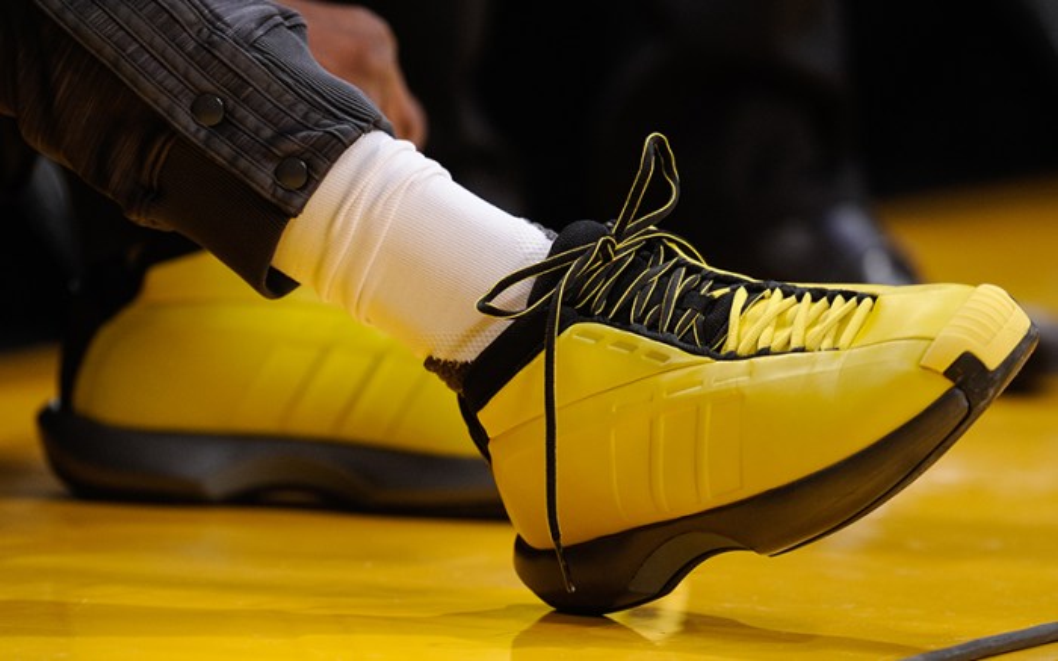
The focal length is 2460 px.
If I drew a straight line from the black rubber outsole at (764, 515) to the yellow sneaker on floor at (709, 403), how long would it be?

~0.07 m

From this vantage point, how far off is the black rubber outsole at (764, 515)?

~1.33 m

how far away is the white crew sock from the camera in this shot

~1.38 m

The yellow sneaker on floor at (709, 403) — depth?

~1.34 m

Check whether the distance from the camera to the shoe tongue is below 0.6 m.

no

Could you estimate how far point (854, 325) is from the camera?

~1.34 m

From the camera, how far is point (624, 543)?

~1.37 m

